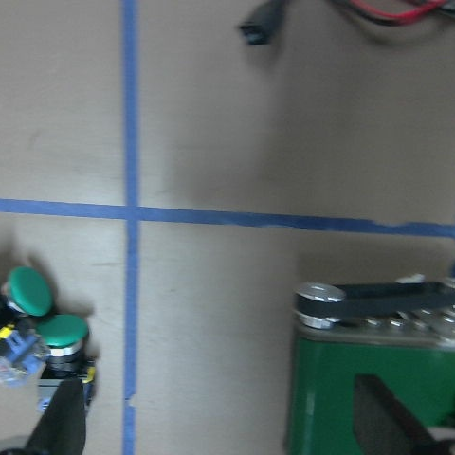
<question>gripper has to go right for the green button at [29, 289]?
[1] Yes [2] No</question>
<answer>2</answer>
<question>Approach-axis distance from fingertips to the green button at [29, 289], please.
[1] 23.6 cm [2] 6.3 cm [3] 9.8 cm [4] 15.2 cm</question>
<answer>4</answer>
